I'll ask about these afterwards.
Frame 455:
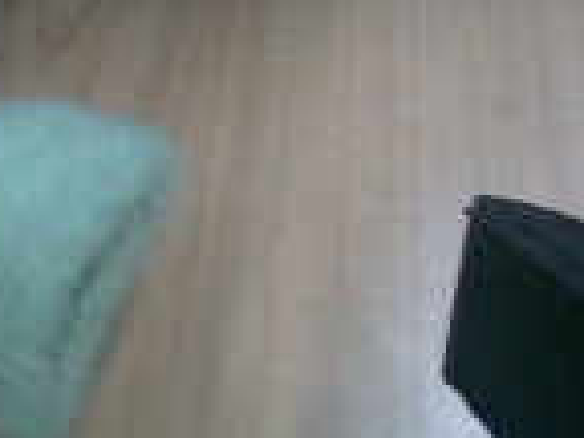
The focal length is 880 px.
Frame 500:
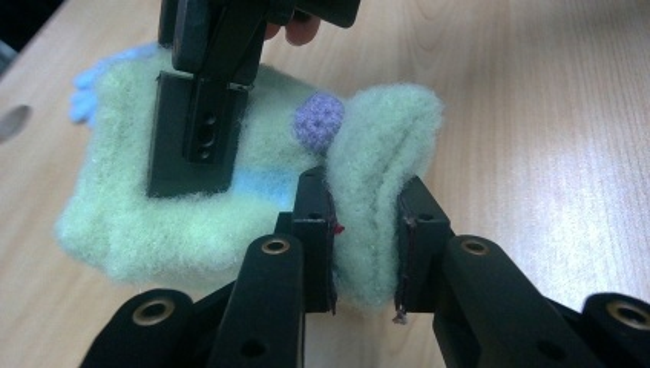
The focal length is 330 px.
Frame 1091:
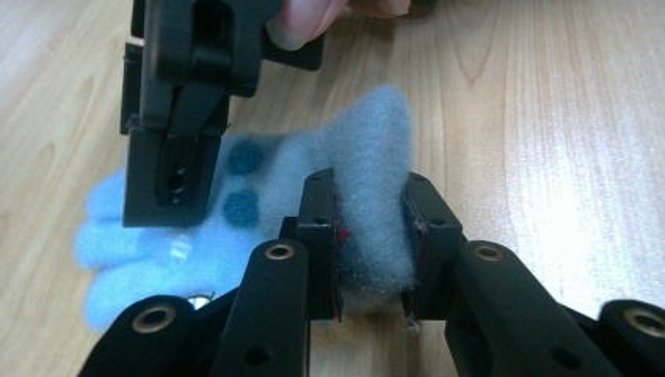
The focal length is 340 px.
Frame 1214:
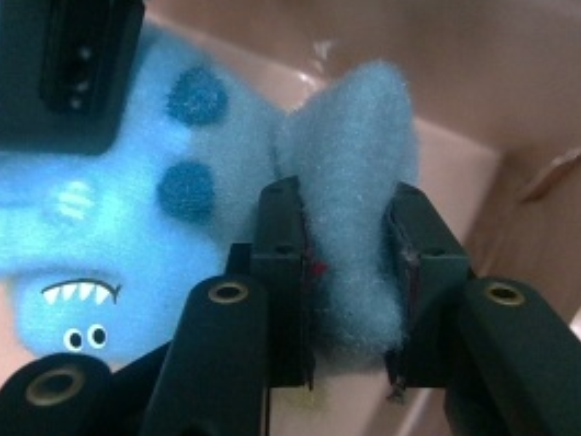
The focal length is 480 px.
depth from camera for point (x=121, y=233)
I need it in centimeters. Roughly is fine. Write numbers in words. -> Eleven centimetres.
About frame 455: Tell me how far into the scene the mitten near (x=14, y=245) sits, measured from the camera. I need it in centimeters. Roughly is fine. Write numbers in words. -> Twelve centimetres.
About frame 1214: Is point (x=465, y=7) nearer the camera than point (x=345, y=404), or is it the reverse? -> Point (x=465, y=7).
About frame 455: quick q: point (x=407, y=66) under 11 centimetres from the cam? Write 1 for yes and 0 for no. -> 0
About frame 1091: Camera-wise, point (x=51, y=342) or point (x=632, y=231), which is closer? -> Point (x=632, y=231).
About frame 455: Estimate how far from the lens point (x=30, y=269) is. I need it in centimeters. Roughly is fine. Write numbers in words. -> Twelve centimetres.
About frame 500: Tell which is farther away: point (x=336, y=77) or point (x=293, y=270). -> Point (x=336, y=77).
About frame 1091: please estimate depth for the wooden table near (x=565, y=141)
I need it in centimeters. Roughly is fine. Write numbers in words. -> Twelve centimetres.
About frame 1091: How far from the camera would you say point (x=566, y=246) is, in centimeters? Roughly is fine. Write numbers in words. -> Ten centimetres.
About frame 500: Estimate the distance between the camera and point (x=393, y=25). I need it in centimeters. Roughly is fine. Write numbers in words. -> Twenty-three centimetres.
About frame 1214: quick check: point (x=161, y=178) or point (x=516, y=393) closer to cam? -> Point (x=516, y=393).
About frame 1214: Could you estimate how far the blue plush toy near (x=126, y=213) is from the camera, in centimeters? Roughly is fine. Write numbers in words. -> Eleven centimetres.
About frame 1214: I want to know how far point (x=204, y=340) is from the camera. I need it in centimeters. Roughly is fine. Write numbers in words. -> Six centimetres.
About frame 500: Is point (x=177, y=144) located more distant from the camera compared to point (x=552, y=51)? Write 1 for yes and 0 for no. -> 0
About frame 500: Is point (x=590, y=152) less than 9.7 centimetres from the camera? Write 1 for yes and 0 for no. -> 0
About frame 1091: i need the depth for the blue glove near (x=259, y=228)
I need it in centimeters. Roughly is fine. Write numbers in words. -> Ten centimetres.
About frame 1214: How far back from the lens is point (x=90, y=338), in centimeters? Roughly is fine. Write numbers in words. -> Ten centimetres.
